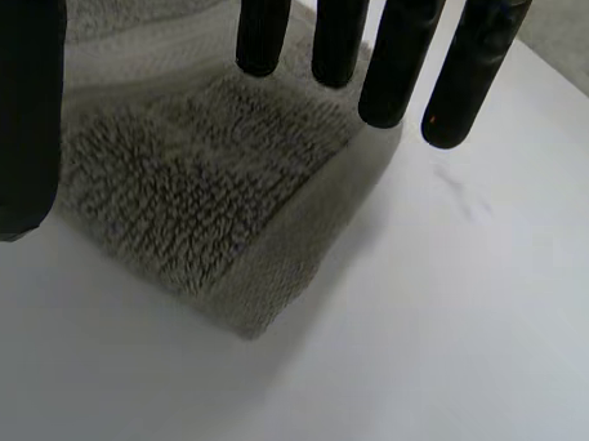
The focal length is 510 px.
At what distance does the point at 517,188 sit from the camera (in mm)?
298

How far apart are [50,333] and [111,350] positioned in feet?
0.049

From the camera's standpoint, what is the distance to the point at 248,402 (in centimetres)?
13.5

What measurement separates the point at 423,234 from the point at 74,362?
150 mm

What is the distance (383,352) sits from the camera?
16.8cm

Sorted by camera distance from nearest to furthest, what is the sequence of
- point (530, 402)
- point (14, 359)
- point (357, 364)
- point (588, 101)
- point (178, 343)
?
1. point (14, 359)
2. point (178, 343)
3. point (357, 364)
4. point (530, 402)
5. point (588, 101)

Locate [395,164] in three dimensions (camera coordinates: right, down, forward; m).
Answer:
(0.047, -0.026, 0.240)

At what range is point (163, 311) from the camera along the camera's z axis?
136 millimetres

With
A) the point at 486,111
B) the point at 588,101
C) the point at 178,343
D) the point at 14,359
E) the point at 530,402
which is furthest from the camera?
the point at 588,101

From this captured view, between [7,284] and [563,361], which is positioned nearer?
[7,284]

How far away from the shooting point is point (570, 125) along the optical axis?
0.445 metres

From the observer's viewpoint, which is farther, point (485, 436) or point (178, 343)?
point (485, 436)

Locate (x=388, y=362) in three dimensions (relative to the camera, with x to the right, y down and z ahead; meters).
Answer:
(0.030, 0.045, 0.167)

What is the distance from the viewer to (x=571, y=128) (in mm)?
441

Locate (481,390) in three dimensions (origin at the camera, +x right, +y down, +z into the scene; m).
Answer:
(0.065, 0.059, 0.183)

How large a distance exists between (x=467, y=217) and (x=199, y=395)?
166mm

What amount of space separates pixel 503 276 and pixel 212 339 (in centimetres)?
14.9

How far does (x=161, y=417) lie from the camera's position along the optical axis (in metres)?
0.121

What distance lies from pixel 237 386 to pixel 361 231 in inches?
3.33

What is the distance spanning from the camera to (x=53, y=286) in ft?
0.406

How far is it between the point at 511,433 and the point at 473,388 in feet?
0.060

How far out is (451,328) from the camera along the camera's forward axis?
0.194 metres

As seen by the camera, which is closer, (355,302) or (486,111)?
(355,302)
